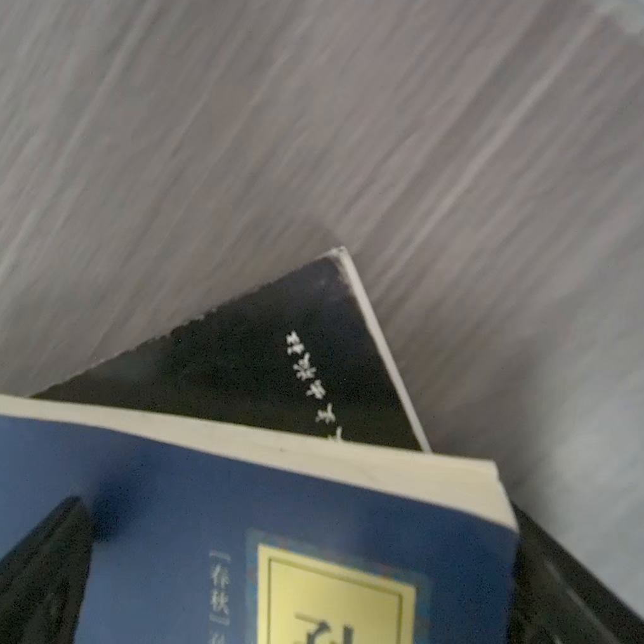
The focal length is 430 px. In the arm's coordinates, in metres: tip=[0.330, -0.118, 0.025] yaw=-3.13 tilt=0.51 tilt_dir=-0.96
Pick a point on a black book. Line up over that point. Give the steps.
Black book: at (264, 370)
Spot straight below the gripper: (283, 511)
Offset right in the image ~ -0.005 m
Offset up in the image ~ 0.028 m
Image right, in the arm's axes = (cos(yaw), sin(yaw)) = (cos(-3.13), sin(-3.13)) = (-1.000, -0.012)
Image up, in the arm's axes = (-sin(yaw), cos(yaw)) = (0.012, -1.000)
Move = offset right * image right + offset up * image up = -0.005 * (-1.000, -0.012) + 0.028 * (0.012, -1.000) = (0.005, -0.028) m
New position = tip + move = (0.330, -0.118) + (0.005, -0.028) = (0.335, -0.146) m
Length of the move = sqrt(0.005**2 + (-0.028)**2) = 0.028 m
Lined up already (within 0.02 m)? 0.028 >= 0.02, so no
